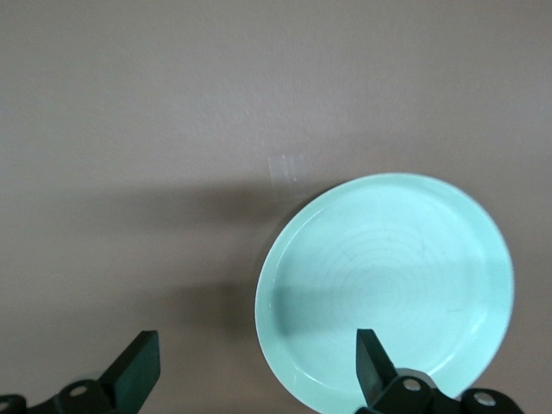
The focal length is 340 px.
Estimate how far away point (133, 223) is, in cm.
22.9
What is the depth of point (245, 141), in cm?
22.6
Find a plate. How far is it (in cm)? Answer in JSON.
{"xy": [385, 290], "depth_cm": 25.0}
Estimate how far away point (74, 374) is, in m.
0.244
